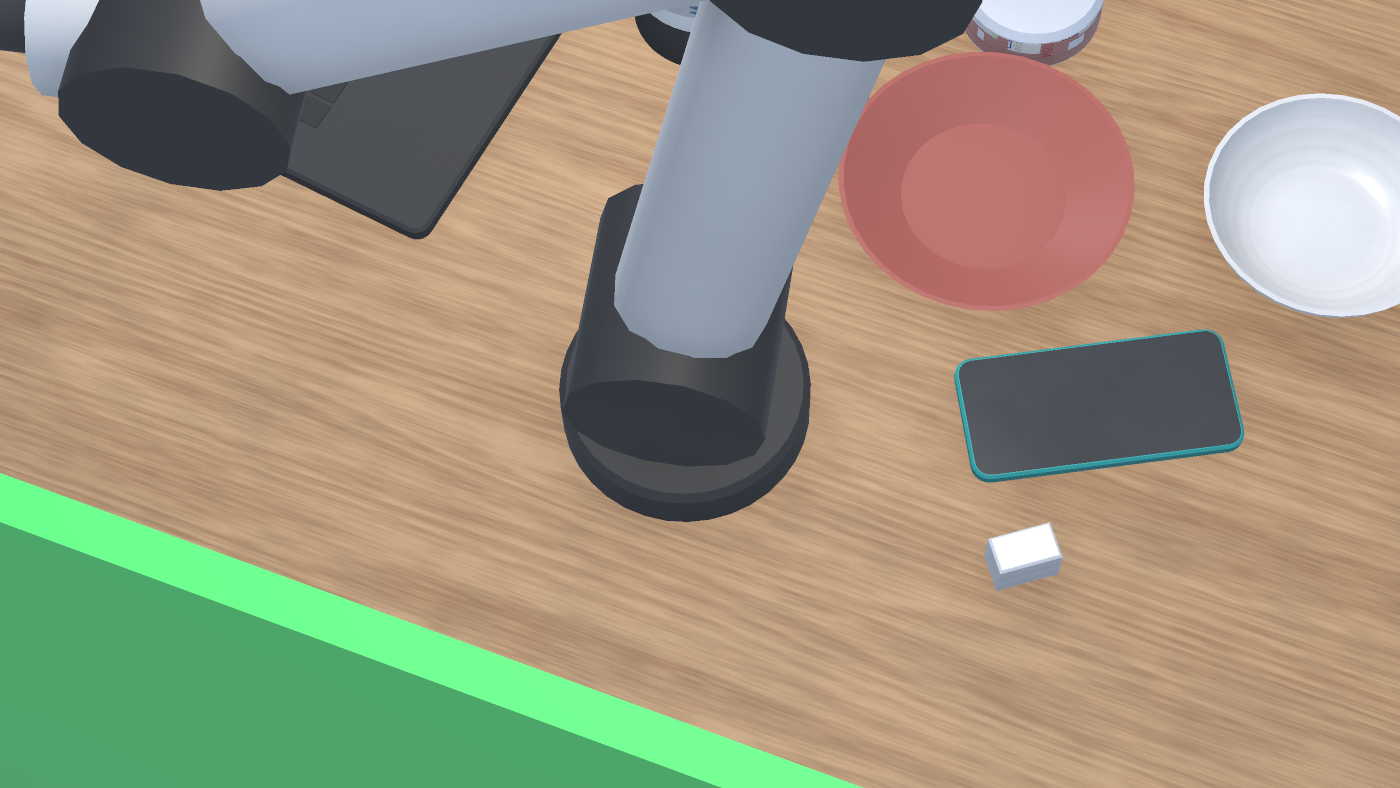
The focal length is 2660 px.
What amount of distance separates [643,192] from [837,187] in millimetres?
303

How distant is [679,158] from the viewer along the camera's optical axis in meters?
1.177

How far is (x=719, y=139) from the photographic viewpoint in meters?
1.135

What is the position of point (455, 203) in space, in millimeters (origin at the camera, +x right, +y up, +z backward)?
(-142, 111, -1545)

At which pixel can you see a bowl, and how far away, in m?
(1311,204), 1.529 m

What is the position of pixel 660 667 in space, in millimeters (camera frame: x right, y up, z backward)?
(-21, -146, -1426)

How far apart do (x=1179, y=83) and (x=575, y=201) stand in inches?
14.28

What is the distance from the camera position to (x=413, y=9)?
1.085m

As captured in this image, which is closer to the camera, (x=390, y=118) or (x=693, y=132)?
(x=693, y=132)

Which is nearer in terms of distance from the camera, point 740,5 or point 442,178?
point 740,5

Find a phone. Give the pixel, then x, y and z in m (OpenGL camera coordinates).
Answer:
[1098, 405], at (0.221, -0.006, -1.475)

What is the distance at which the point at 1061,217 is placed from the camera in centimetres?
152.9

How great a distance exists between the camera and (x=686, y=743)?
107.1 centimetres

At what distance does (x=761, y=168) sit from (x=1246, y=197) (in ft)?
1.581

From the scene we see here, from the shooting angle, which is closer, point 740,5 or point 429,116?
point 740,5

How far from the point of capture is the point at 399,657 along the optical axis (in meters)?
1.089

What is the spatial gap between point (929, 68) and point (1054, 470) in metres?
0.255

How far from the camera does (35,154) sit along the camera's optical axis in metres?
1.564

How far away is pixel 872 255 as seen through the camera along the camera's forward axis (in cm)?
149.9
